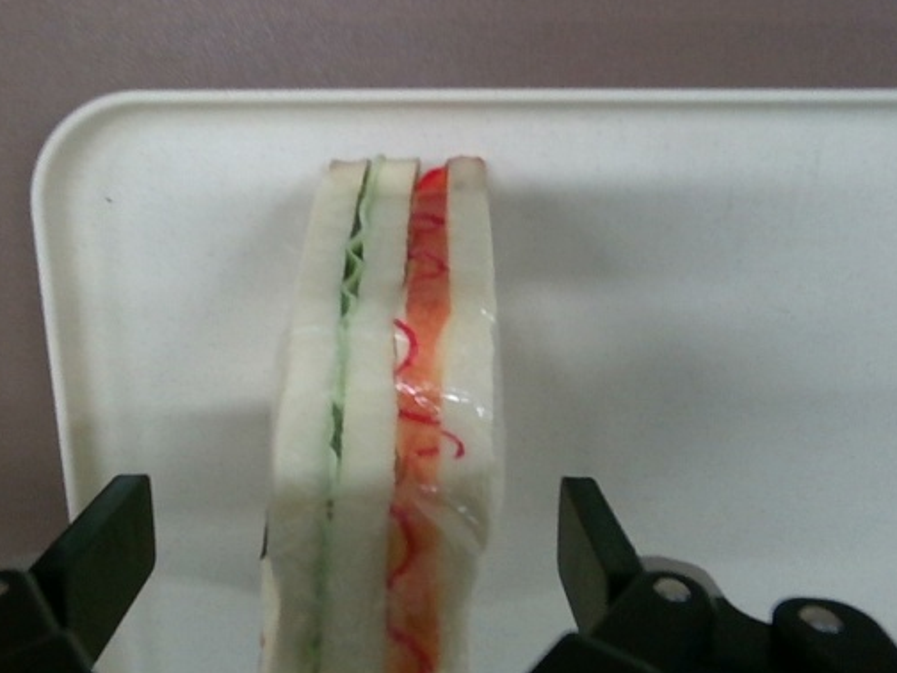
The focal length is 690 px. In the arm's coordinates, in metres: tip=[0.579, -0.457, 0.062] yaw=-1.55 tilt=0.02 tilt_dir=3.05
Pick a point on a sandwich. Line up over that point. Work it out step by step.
Sandwich: pixel (388, 453)
Going straight down, the gripper lands at: (361, 486)
Gap right in the image ≈ 0.008 m
Gap up in the image ≈ 0.018 m
Image right, in the arm's axes = (cos(yaw), sin(yaw)) = (cos(-1.55), sin(-1.55)) = (0.021, -1.000)
Image up, in the arm's axes = (-sin(yaw), cos(yaw)) = (1.000, 0.021)
Move = gap right × image right + gap up × image up = 0.008 × (0.021, -1.000) + 0.018 × (1.000, 0.021) = (0.018, -0.008) m
Goal = tip + move = (0.579, -0.457) + (0.018, -0.008) = (0.597, -0.465) m
Length of the move = √(0.018² + (-0.008)²) = 0.01970 m
Already lined up (within 0.02 m)? 0.01970 < 0.02, so yes
